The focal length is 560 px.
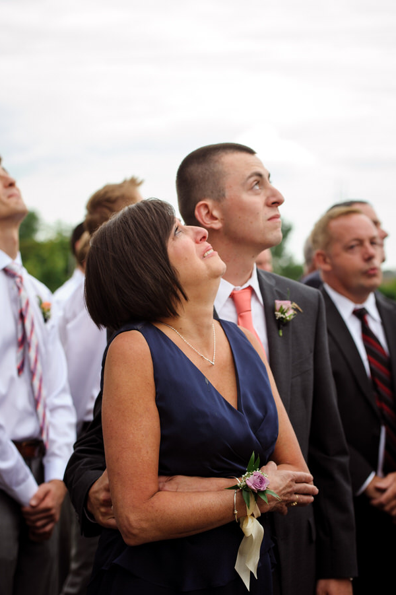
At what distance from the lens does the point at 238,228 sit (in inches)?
125

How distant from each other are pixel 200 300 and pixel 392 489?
2436mm

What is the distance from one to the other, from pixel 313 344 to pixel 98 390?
8.21 feet

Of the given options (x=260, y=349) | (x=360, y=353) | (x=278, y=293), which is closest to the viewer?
(x=260, y=349)

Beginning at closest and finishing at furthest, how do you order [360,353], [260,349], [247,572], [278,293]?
[247,572], [260,349], [278,293], [360,353]

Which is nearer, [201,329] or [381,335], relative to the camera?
[201,329]

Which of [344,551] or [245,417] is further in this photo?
[344,551]

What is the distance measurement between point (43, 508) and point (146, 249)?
2291 mm

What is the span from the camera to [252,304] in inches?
126

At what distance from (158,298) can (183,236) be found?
1.00 ft

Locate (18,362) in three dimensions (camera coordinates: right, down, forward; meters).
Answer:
(-1.25, 0.46, 3.89)

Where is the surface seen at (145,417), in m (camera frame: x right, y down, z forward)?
(-0.19, 0.44, 2.03)

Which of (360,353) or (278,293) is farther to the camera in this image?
(360,353)

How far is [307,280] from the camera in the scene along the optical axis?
5383mm

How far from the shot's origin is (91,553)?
480 cm

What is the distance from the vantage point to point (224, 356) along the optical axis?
2397mm

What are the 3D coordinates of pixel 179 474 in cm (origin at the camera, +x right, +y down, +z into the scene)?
(-7, 67, 212)

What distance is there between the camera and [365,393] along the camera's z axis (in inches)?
159

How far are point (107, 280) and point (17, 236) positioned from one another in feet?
8.06

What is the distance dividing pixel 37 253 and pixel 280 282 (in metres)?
73.1

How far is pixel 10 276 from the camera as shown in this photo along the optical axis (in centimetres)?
407

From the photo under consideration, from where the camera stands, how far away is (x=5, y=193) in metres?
4.16

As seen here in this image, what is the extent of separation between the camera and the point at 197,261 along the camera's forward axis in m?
2.31
